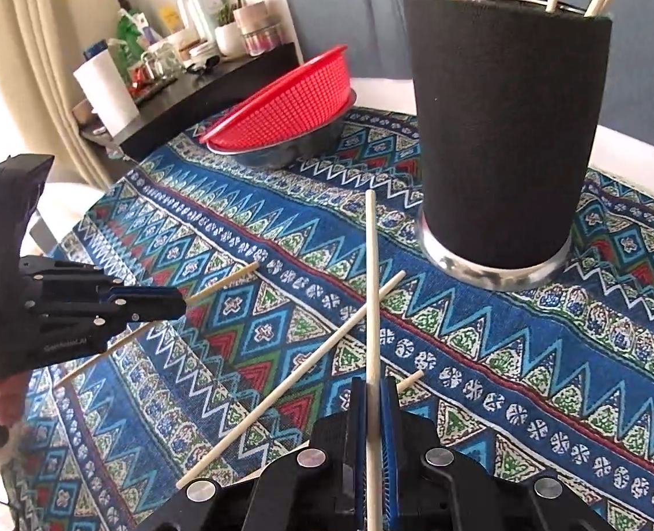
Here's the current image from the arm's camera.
Give the depth of point (146, 244) relative to the camera.
(A) 15.7 cm (B) 33.9 cm (C) 7.2 cm
B
Give the depth of the dark cluttered shelf seen at (205, 85) relative to the camera.
(A) 96.4 cm (B) 48.9 cm
B
Give the depth of point (390, 363) relative to the camera.
(A) 6.6 cm (B) 19.0 cm (C) 11.2 cm
B
Give the depth of point (334, 311) relative to the camera.
(A) 44.6 cm (B) 22.1 cm (C) 31.4 cm
B
Give the depth of point (186, 362) relative to the camera.
(A) 45.2 cm (B) 22.4 cm
B
Give the depth of point (311, 116) relative to the camera.
(A) 30.3 cm (B) 47.8 cm (C) 75.5 cm
A
